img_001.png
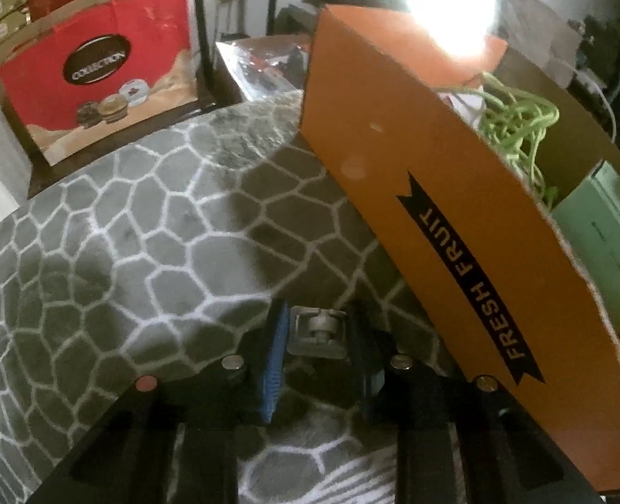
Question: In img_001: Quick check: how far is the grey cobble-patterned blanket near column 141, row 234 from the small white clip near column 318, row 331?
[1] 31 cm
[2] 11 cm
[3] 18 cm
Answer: 2

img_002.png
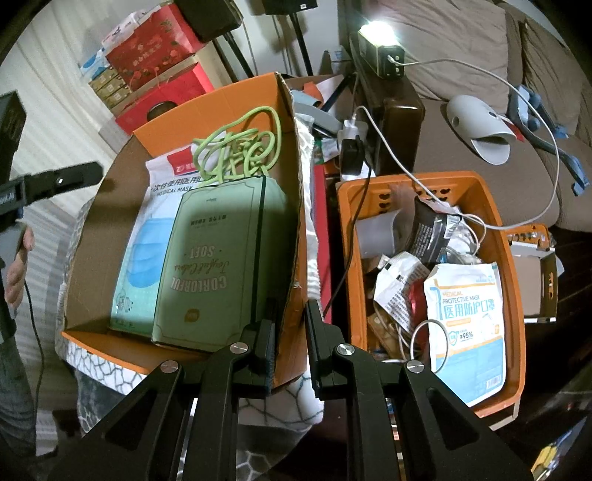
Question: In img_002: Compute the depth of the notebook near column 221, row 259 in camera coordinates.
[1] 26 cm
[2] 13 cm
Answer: 2

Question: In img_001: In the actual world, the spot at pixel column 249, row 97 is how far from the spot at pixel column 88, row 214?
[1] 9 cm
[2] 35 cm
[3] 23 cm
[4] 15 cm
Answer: 2

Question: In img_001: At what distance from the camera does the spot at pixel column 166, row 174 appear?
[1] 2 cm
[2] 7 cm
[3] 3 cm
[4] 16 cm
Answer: 4

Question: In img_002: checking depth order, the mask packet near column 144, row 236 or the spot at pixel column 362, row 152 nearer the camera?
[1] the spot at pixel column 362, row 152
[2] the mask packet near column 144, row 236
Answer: 2

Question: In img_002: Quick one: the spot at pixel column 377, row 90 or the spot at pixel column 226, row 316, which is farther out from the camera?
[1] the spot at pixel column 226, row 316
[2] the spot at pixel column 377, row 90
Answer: 2

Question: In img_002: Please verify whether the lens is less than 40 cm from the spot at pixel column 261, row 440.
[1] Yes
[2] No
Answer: 1

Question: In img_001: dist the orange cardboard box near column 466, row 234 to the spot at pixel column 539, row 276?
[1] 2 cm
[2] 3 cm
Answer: 2

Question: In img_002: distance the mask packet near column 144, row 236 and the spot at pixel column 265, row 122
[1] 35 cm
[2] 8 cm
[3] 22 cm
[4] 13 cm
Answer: 3

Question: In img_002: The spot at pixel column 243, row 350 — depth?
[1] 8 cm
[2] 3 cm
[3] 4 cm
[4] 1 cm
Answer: 1

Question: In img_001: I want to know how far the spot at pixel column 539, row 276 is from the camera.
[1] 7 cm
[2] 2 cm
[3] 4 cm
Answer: 1

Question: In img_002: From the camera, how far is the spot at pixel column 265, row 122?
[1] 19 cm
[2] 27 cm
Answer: 2

